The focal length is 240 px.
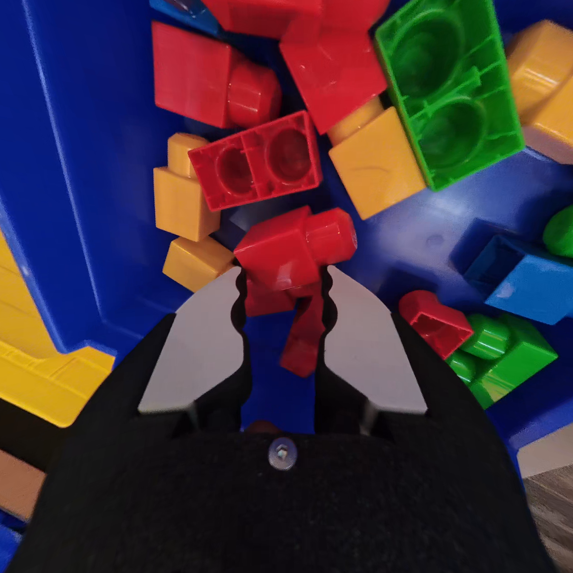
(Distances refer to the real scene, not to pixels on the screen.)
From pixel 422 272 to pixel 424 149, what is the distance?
0.07 meters

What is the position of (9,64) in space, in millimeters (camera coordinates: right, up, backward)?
(-91, 73, -79)

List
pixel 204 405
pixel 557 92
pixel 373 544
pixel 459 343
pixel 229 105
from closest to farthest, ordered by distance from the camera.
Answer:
pixel 373 544
pixel 204 405
pixel 557 92
pixel 229 105
pixel 459 343

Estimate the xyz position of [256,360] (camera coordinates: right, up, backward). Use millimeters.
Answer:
(-21, -51, -167)

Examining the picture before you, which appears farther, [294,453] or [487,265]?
[487,265]

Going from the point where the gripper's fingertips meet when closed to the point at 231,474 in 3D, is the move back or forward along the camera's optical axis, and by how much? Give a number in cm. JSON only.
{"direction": "back", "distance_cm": 9.7}

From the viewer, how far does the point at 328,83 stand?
10.1cm

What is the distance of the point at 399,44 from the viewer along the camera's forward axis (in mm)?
104

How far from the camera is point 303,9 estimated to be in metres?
0.07

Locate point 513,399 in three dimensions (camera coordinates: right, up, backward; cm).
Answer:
(14.8, -7.4, -15.7)

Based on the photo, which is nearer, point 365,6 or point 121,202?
point 365,6

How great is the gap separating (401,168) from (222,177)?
93 mm

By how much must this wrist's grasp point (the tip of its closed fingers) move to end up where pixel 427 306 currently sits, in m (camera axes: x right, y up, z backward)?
(0.085, -0.022, 0.000)

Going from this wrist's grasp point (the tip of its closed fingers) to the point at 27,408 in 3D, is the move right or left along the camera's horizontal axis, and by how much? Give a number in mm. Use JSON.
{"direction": "left", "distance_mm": 226}

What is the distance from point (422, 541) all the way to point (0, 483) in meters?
0.38

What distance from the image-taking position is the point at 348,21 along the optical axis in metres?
0.08

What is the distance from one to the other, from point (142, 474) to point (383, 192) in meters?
0.13

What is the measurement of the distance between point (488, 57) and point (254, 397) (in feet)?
0.61

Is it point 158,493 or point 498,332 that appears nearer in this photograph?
point 158,493

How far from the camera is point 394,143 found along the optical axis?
0.11 m

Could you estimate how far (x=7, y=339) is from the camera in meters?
0.15

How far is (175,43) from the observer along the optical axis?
10.8 cm

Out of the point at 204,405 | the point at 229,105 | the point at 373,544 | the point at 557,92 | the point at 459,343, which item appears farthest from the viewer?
the point at 459,343

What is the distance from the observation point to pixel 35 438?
0.28 meters

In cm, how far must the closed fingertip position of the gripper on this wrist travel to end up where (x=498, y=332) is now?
13.7

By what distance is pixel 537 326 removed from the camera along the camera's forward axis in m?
0.16

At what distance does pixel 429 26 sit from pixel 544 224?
11.6 cm
